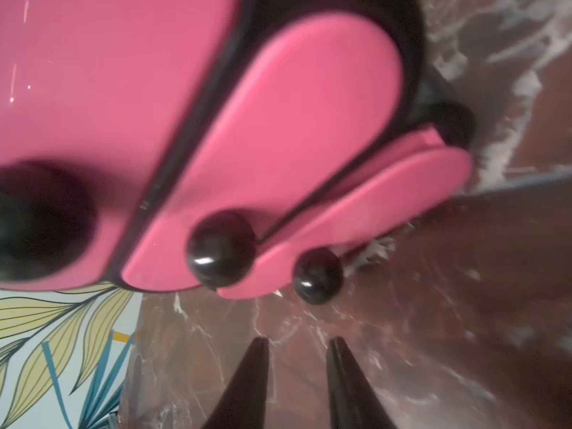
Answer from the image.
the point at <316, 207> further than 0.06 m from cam yes
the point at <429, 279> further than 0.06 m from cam yes
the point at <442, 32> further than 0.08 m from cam yes
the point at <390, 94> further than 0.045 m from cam yes
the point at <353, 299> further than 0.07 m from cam yes
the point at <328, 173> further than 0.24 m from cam no
